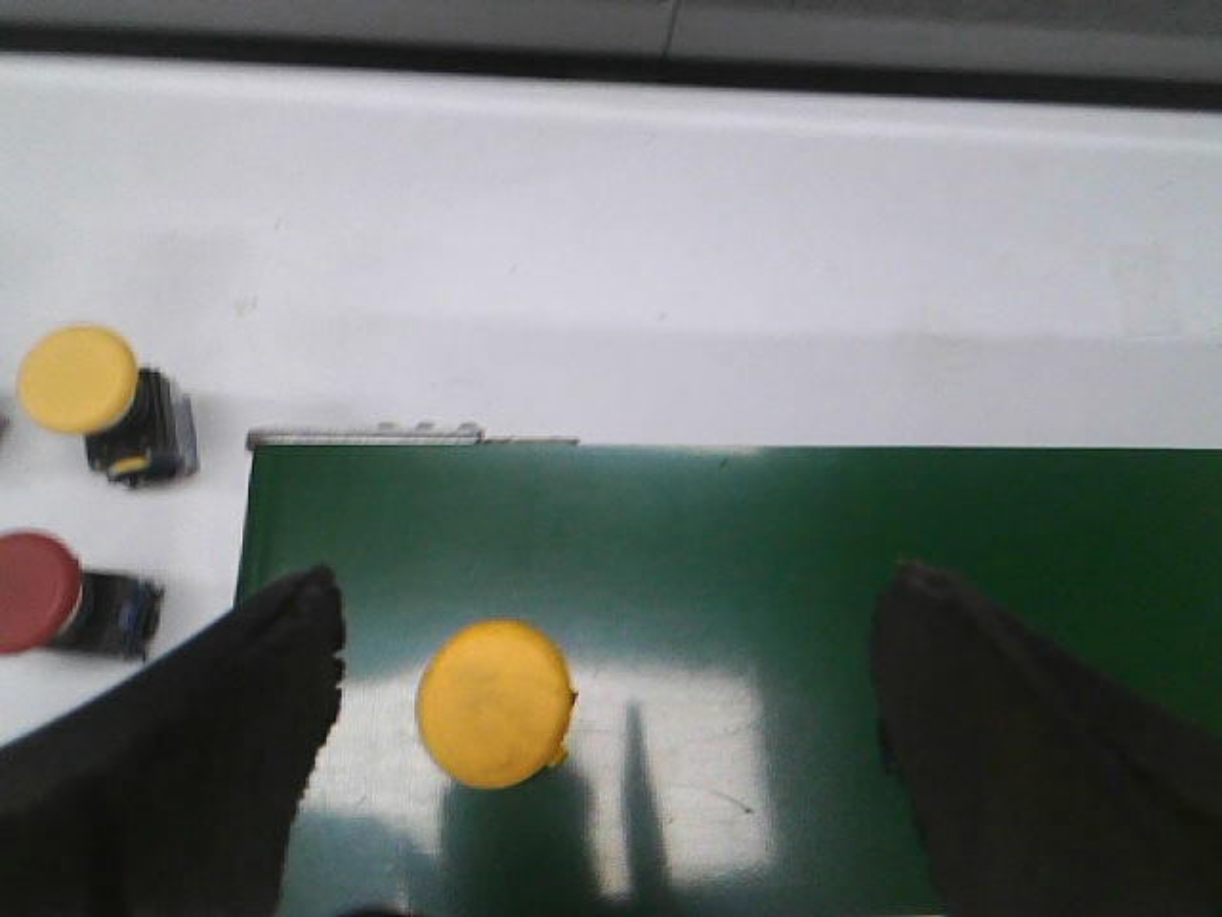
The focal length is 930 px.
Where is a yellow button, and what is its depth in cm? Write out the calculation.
Position in the image: (493, 703)
Endpoints: (458, 630), (531, 775)
Apparent span = sqrt((531 - 458)**2 + (775 - 630)**2) = 162 px
Actual span ~ 3.4 cm
Depth = focal length * actual span / apparent span = 930 * 3.4 / 162 = 19.5 cm
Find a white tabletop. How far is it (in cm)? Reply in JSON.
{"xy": [764, 249], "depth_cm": 43.2}
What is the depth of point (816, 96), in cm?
46.1
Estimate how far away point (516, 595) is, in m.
0.306
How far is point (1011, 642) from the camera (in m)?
0.097
